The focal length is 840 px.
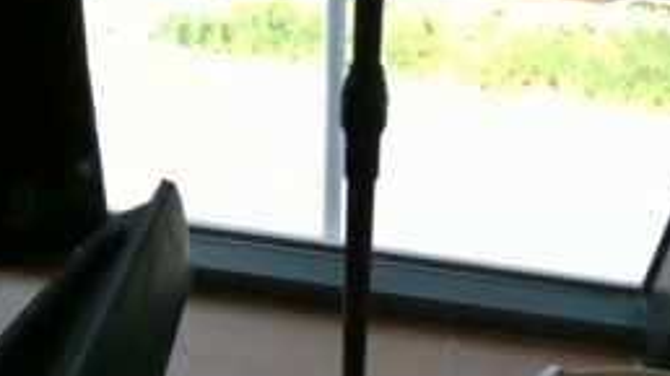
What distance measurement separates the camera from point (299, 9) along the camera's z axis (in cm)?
145.1

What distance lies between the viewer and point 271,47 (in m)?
1.50

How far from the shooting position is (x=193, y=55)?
1520mm

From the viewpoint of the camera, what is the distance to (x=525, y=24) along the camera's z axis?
140.6 centimetres

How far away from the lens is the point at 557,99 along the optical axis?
4.843 feet

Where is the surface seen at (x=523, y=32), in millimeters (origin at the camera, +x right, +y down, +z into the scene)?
(320, -262, 1416)

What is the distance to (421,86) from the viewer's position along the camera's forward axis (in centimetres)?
150.1

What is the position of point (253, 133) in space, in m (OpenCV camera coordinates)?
(-0.145, -0.097, 1.585)

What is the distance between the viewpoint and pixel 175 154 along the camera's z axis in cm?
162.0

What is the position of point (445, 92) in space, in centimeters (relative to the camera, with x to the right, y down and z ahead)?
(20.0, -16.9, 150.1)

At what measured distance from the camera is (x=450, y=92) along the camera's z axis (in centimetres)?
150.0

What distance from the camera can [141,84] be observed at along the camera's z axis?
1.56 meters
